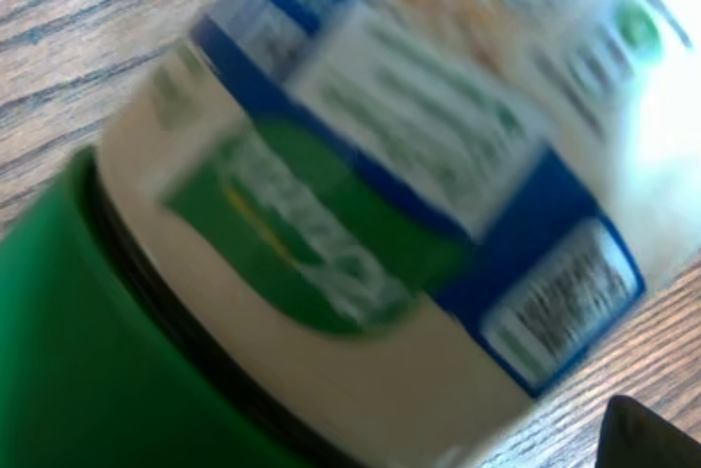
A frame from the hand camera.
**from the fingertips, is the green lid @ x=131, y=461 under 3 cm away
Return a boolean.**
false

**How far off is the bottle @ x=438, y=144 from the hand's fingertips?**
about 6.2 cm

